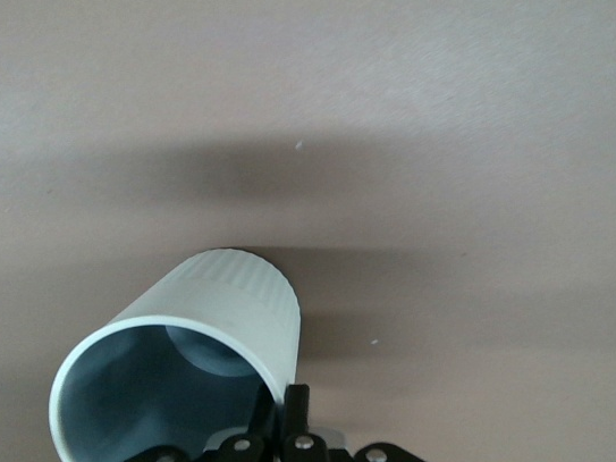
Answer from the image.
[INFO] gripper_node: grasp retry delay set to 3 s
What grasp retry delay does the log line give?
The log line gives a grasp retry delay of 3 s.
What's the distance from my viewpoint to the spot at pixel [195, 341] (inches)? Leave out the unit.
9.2
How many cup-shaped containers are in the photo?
There is one cup-shaped container.
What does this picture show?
A white cylindrical container lies on its side on a plain beige-brown surface, with the black fingers of a gripper at its rim.
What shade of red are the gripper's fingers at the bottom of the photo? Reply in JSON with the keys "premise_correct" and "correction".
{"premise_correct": false, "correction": "The gripper's fingers are black, not red."}
